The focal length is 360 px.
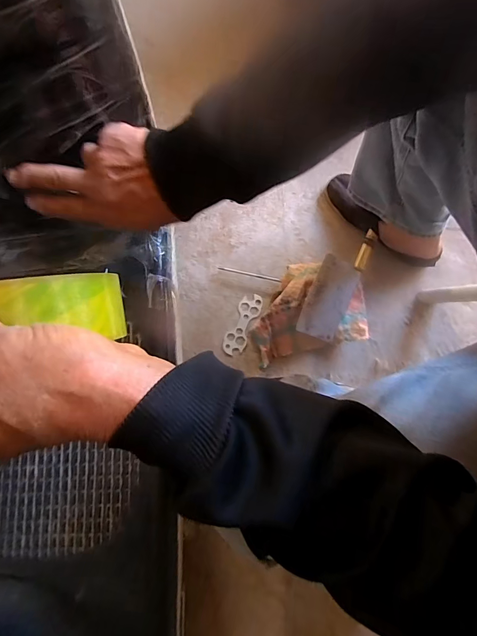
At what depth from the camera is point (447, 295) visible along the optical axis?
62.3cm

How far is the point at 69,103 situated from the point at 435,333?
68.1cm

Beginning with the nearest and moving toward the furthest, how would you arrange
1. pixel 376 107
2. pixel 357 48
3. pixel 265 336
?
1. pixel 357 48
2. pixel 376 107
3. pixel 265 336

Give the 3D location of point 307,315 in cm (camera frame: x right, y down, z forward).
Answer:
(12.4, -0.4, 63.9)

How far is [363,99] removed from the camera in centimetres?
27.1

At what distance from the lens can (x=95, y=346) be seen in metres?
0.177

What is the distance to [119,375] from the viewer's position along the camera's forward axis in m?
0.173

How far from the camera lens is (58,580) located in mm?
351

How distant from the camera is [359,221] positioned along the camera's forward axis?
692 millimetres

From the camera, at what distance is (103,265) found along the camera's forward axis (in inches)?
15.70

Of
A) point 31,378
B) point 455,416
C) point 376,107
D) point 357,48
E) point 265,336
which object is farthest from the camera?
point 265,336

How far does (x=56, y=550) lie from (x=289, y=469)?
1.008 ft

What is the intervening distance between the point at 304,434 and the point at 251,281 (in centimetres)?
54.0

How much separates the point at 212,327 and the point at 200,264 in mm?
128

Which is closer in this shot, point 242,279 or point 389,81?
point 389,81

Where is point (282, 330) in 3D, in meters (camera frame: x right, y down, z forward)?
(0.083, 0.022, 0.664)

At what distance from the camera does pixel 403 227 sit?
0.588 metres

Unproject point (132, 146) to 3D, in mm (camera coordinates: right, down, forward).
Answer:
(-83, -137, 291)

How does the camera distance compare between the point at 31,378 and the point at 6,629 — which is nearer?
the point at 31,378

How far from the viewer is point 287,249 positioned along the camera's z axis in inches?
28.97

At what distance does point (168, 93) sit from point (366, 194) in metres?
0.563

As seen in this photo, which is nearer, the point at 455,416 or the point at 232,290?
the point at 455,416

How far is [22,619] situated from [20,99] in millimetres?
434
